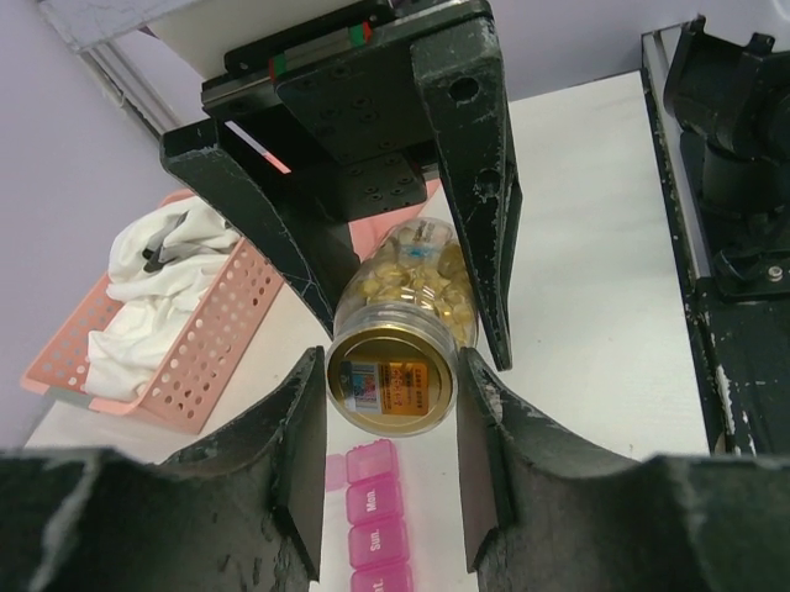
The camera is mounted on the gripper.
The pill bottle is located 1.7cm from the end effector's fingertips.
